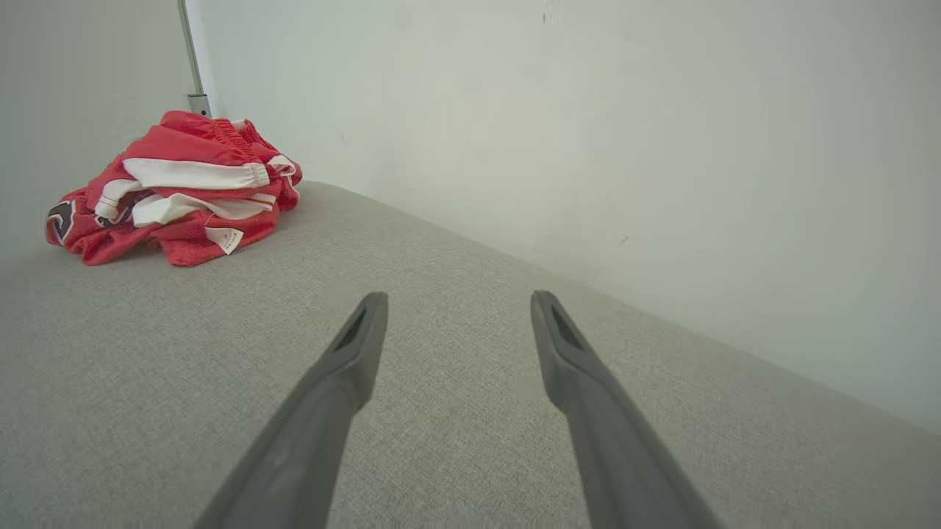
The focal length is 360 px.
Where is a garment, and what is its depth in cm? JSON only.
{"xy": [176, 191], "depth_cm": 30.4}
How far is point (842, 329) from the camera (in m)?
0.379
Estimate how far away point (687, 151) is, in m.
0.408
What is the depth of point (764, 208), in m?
0.385
